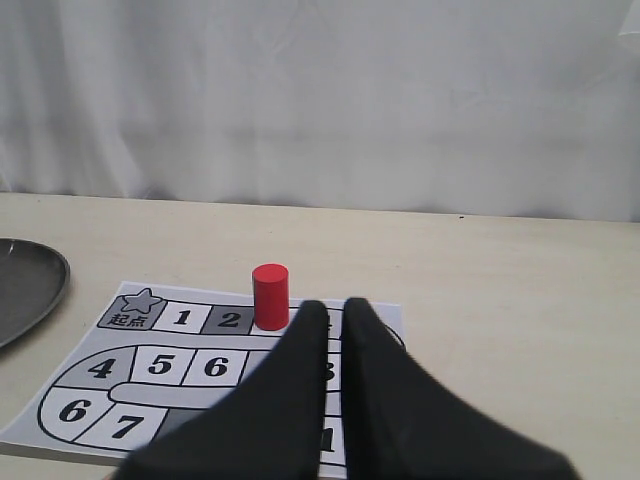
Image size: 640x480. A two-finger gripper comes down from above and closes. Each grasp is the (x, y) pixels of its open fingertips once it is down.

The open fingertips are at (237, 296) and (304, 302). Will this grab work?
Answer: Yes

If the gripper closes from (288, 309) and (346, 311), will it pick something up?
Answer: No

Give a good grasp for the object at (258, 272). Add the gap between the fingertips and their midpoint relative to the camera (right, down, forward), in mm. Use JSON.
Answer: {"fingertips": [[242, 300], [299, 298]], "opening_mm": 54, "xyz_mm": [-46, 77, 473]}

